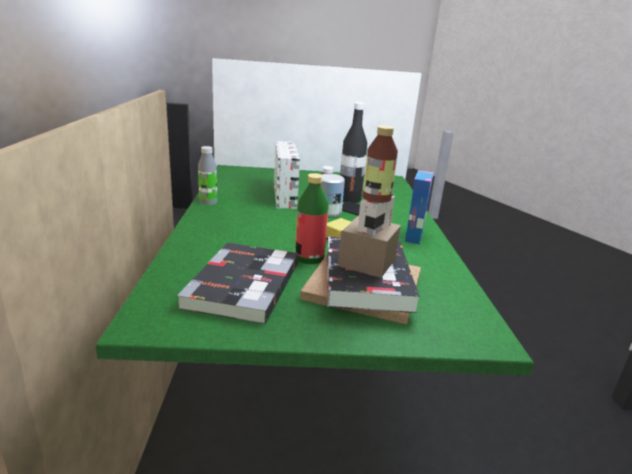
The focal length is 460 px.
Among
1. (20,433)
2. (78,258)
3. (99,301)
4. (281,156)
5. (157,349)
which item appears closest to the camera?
(157,349)

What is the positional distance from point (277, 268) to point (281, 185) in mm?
433

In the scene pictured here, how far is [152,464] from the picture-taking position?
1564 mm

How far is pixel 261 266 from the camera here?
3.095ft

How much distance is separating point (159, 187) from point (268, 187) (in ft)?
1.376

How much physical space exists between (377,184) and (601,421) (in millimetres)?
1740

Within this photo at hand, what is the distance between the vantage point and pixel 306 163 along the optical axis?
5.712ft

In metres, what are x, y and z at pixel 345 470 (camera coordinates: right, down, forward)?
(0.104, 0.817, 1.596)

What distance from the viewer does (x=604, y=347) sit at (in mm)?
2384

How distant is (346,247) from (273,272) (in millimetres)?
158

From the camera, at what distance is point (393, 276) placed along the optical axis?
2.904ft

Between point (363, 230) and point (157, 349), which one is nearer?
point (157, 349)

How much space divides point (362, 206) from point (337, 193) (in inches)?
16.87

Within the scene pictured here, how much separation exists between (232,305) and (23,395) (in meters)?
0.442

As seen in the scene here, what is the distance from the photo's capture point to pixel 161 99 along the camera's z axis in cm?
160.4

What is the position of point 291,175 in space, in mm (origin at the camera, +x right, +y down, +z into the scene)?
(-69, -176, 1310)

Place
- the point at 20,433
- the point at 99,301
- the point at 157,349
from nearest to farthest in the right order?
the point at 157,349 → the point at 20,433 → the point at 99,301

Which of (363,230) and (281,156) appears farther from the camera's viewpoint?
(281,156)

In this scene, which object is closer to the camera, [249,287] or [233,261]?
[249,287]

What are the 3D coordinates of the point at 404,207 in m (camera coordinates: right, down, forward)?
(0.279, -0.093, 1.431)

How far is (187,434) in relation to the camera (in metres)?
1.692

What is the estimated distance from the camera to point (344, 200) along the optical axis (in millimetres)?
1432

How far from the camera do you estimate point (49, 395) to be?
949 millimetres
